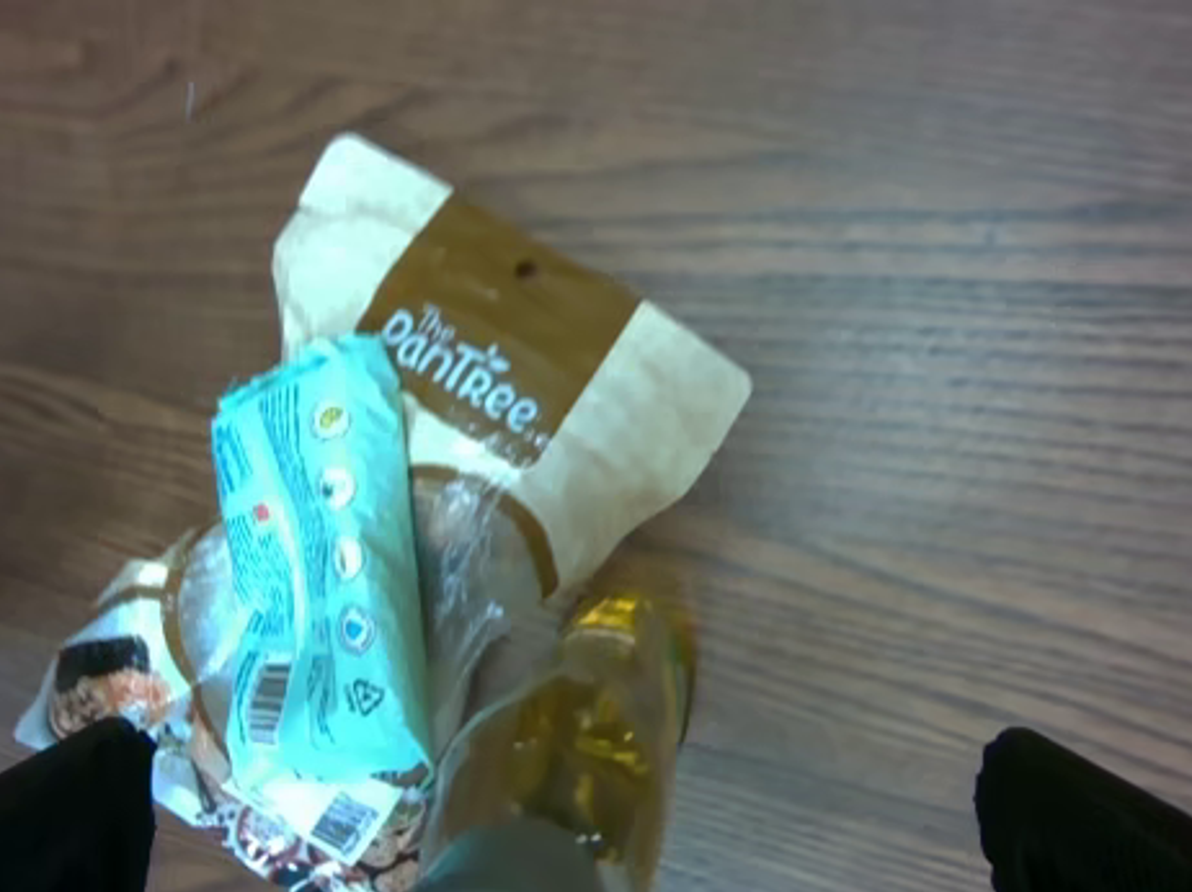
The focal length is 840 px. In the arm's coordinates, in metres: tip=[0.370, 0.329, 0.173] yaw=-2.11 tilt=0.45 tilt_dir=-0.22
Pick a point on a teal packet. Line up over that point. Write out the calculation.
Teal packet: pixel (326, 720)
Going straight down, the gripper lands at: (669, 566)
Offset right in the picture ≈ -0.088 m
Offset up in the picture ≈ -0.035 m
Picture right, in the arm's axes = (cos(yaw), sin(yaw)) = (cos(-2.11), sin(-2.11)) = (-0.513, -0.858)
Picture up, in the arm's axes = (-sin(yaw), cos(yaw)) = (0.858, -0.513)
Move = offset right × picture right + offset up × picture up = -0.088 × (-0.513, -0.858) + (-0.035) × (0.858, -0.513) = (0.015, 0.093) m
New position = tip + move = (0.370, 0.329) + (0.015, 0.093) = (0.385, 0.422) m
Length of the move = √(0.015² + 0.093²) = 0.094 m
Lined up before moving (within 0.02 m)? 0.094 ≥ 0.02, so no
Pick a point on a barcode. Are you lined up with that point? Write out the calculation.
Barcode: pixel (349, 815)
Going straight down, the gripper lands at: (669, 566)
Offset right in the picture ≈ -0.095 m
Offset up in the picture ≈ -0.075 m
Picture right, in the arm's axes = (cos(yaw), sin(yaw)) = (cos(-2.11), sin(-2.11)) = (-0.513, -0.858)
Picture up, in the arm's axes = (-sin(yaw), cos(yaw)) = (0.858, -0.513)
Move = offset right × picture right + offset up × picture up = -0.095 × (-0.513, -0.858) + (-0.075) × (0.858, -0.513) = (-0.016, 0.120) m
New position = tip + move = (0.370, 0.329) + (-0.016, 0.120) = (0.354, 0.449) m
Length of the move = √((-0.016)² + 0.120²) = 0.121 m
Lined up (within 0.02 m)? 0.121 ≥ 0.02, so no
